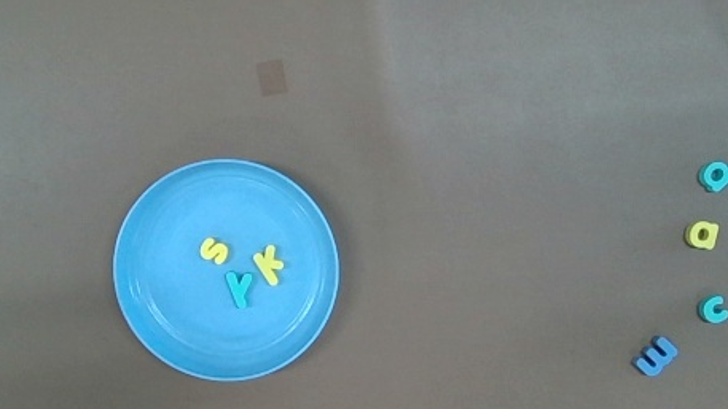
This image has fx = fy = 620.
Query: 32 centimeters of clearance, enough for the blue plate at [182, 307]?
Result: Yes.
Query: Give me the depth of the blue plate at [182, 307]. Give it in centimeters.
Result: About 56.1 centimeters.
